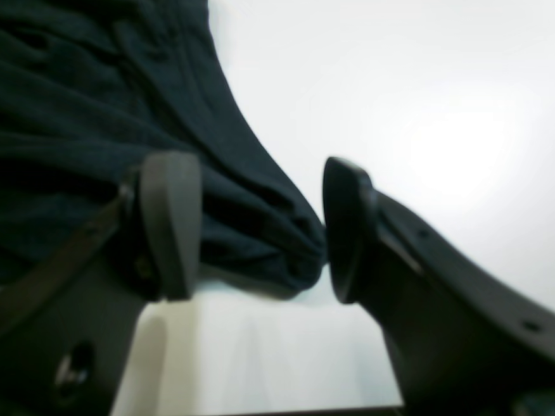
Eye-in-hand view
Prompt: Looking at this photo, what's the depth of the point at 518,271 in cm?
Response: 18.6 cm

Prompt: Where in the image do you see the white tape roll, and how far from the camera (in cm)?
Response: This image doesn't seem to have a white tape roll in it.

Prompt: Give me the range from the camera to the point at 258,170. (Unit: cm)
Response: 16.5 cm

